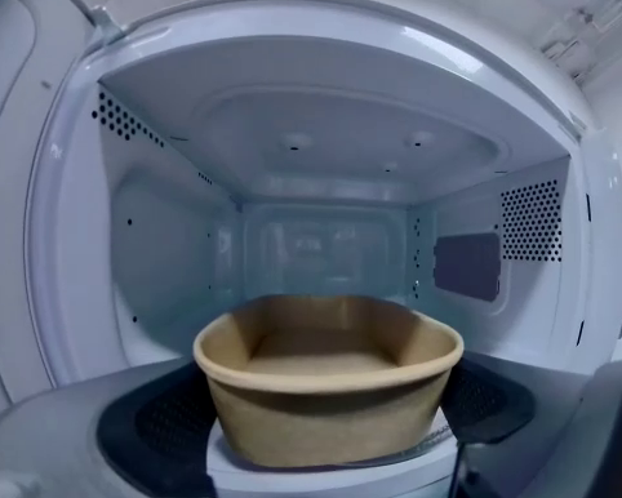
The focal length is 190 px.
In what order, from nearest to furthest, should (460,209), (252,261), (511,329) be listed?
(511,329), (460,209), (252,261)

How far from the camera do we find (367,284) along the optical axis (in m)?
0.315

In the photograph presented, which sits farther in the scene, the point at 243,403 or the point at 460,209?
the point at 460,209

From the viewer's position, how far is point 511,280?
0.123 metres

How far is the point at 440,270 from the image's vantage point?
0.232 m

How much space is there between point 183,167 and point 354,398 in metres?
0.198

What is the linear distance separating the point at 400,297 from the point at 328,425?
30.0 cm

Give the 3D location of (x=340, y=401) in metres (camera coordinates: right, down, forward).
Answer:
(0.009, 0.056, 0.059)

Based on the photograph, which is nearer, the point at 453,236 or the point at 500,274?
the point at 500,274

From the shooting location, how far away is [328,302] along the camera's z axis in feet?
0.709

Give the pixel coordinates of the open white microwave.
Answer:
[310,89]

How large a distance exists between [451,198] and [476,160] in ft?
0.324

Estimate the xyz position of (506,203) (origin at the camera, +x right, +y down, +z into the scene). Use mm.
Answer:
(182, -48, 130)

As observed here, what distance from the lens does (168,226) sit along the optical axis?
14.5cm

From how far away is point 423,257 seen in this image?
0.272 m

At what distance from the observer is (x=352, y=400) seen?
5.9cm

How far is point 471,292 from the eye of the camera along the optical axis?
0.570 ft

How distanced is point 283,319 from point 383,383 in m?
0.163

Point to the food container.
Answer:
[329,386]
